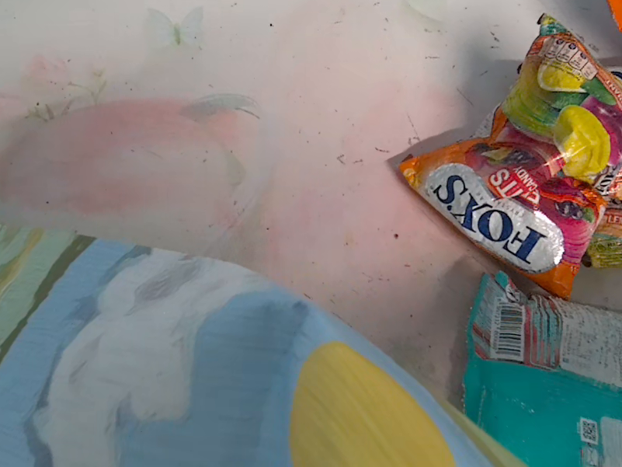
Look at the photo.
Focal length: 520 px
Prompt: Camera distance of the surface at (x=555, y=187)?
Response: 0.346 meters.

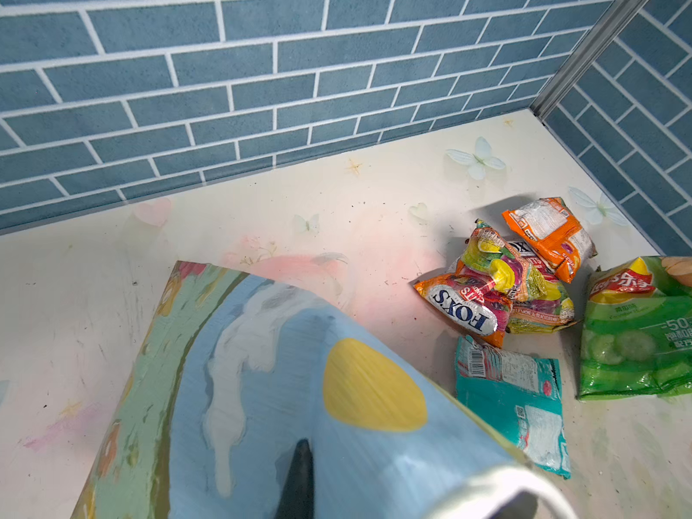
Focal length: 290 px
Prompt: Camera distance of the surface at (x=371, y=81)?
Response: 0.485 meters.

